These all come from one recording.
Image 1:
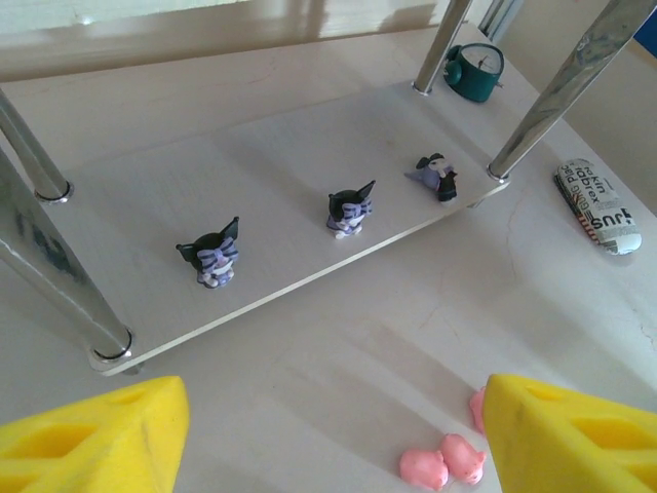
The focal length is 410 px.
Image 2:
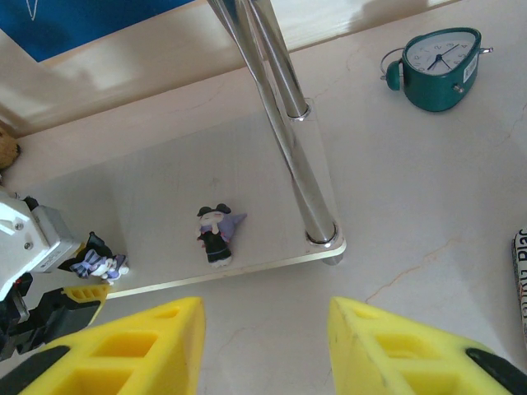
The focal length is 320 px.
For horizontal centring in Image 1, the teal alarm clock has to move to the left.
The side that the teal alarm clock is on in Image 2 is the right.
